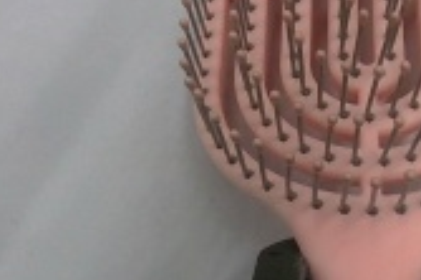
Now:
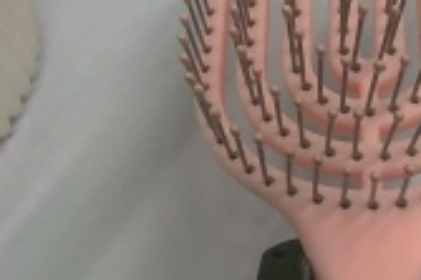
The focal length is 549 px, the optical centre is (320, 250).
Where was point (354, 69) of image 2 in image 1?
moved
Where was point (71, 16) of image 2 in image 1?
out of view
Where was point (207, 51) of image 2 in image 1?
moved
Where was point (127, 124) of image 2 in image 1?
[49, 29]
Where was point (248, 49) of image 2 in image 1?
moved
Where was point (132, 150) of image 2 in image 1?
[57, 64]
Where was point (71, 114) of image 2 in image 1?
out of view
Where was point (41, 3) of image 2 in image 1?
out of view
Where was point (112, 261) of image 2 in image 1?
[38, 213]
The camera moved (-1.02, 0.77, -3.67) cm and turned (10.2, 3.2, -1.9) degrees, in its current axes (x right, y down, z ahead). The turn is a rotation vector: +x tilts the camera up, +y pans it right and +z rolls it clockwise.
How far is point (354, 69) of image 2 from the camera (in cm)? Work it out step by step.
In image 1: it moved, so can't triangulate
Depth: about 9.1 cm
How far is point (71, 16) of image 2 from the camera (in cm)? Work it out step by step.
In image 1: out of view, so can't triangulate
Depth: about 18.5 cm
